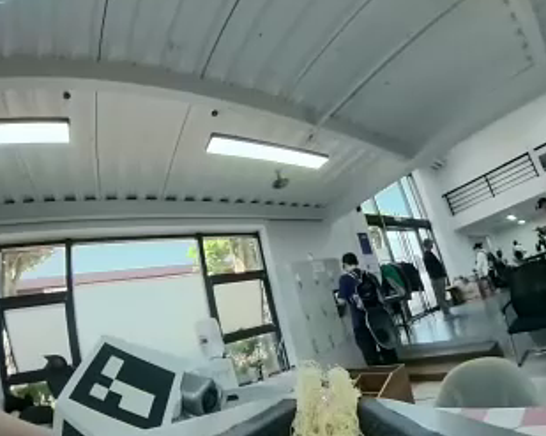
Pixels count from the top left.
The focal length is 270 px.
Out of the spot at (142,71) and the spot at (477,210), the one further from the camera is the spot at (477,210).
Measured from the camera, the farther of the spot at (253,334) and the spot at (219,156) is the spot at (253,334).
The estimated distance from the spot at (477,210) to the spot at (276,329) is 4.3 metres.
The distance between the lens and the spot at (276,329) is 3.9 metres.
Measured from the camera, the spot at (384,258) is 4.7 metres away.
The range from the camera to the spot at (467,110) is 2.5 metres.
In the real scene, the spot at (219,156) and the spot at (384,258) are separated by 3.5 metres, point to point.
